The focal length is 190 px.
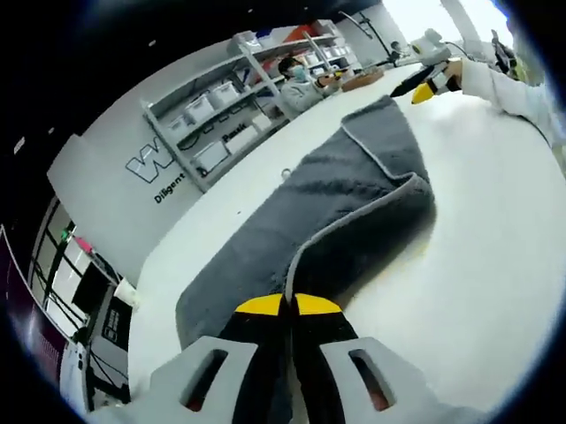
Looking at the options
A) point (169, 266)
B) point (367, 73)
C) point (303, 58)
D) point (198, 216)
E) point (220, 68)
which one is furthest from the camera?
point (303, 58)

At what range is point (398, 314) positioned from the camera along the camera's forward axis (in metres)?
0.104

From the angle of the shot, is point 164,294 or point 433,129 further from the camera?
point 164,294

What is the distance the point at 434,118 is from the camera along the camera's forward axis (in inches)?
9.88

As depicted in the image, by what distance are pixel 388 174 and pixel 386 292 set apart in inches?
5.74

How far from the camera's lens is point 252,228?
315 millimetres

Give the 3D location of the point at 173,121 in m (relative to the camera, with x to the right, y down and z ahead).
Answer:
(-1.295, -1.029, 1.681)

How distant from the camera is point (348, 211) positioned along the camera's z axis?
21.4 cm

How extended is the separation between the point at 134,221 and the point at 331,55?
444.9cm

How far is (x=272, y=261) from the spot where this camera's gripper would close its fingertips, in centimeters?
10.0

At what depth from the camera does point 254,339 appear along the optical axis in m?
0.064

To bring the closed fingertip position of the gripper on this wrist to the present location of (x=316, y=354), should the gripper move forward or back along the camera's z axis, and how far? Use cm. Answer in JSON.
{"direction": "back", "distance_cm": 6.6}

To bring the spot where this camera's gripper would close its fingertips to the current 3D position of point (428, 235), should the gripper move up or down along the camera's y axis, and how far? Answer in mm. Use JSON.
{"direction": "up", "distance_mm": 29}

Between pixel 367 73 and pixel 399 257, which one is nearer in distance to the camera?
pixel 399 257

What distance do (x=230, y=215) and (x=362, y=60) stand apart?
18.209 ft

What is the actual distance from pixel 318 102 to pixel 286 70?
0.523 metres

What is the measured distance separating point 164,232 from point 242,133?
170.8 cm

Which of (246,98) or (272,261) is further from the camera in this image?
(246,98)

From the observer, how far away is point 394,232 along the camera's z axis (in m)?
0.156

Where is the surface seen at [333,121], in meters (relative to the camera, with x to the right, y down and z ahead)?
(0.164, -0.313, 0.586)

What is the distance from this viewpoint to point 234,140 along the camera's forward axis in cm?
219.1

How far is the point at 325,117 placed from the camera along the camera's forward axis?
27.45 inches

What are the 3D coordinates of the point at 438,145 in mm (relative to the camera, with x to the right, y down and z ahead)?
(227, -99, 200)

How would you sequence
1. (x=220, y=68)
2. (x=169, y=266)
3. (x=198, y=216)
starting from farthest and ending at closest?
(x=220, y=68) > (x=198, y=216) > (x=169, y=266)

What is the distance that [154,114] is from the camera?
5.354ft

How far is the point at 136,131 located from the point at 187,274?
2589mm

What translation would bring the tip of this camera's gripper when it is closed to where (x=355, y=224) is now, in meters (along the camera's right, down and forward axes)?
(0.059, -0.039, 0.022)
